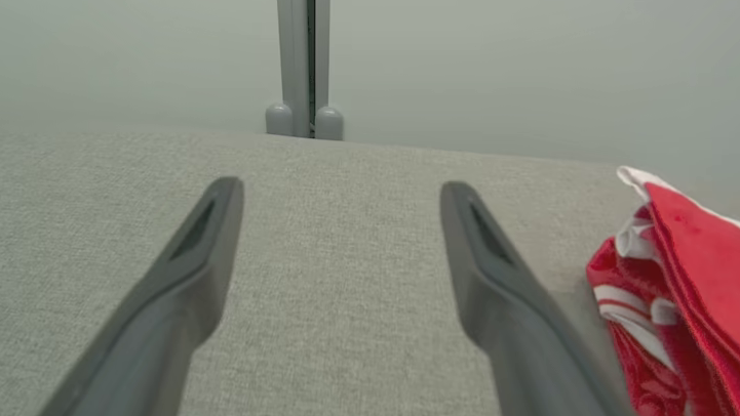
i need the depth for the spot at (569, 76)
[millimetres] Digits only.

617

Would you say the spot at (339, 162) or the spot at (358, 253) is farther from the camera?

spot at (339, 162)

Check whether the distance from the camera to the spot at (359, 411) exceeds 98 millimeters. (yes/no)

yes

Distance of the spot at (194, 412) from the lens in millimetres? Digits only.

210

How far is the spot at (67, 132) from me, looking through this camera in millimetres? Digits only.

392

